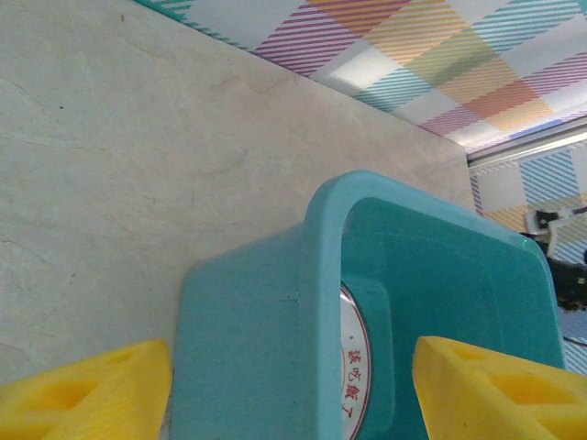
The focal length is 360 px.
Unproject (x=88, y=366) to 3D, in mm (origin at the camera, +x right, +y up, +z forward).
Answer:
(-42, -30, 75)

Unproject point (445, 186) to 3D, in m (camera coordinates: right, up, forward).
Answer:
(0.291, 0.064, 0.665)

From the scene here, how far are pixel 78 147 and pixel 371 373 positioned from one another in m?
0.329

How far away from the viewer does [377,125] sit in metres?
0.547

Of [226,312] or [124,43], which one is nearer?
[226,312]

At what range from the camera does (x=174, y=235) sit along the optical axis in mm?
301

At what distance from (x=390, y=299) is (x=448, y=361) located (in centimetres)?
41.0

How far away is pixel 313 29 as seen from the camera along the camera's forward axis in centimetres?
39.3

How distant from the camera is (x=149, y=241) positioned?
28.6 centimetres

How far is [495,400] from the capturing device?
0.198 ft

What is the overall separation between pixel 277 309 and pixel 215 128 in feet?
0.748

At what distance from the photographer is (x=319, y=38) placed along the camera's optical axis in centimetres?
40.5

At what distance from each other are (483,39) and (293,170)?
28.2 centimetres

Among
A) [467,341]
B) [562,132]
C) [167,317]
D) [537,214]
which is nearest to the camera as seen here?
[167,317]

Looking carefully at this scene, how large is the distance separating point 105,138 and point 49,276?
0.110 meters

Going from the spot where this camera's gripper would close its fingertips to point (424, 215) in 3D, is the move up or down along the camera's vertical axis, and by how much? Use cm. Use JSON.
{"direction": "up", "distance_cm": 3.8}

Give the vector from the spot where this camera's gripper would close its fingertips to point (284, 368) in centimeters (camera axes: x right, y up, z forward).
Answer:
(-0.2, -3.2, 7.0)

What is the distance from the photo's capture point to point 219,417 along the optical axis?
0.680 ft

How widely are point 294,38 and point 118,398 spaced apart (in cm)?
41.4

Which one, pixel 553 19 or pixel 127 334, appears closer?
pixel 127 334

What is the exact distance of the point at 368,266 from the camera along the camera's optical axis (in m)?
0.404

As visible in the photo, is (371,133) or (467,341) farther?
(371,133)

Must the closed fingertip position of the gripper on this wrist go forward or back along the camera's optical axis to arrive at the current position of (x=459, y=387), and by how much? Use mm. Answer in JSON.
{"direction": "back", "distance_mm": 23}

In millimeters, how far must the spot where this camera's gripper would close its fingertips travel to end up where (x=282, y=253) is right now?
97

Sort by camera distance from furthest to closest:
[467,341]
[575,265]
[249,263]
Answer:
[575,265]
[467,341]
[249,263]

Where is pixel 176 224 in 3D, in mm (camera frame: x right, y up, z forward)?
(-94, -2, 304)

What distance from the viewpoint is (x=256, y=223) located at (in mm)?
360
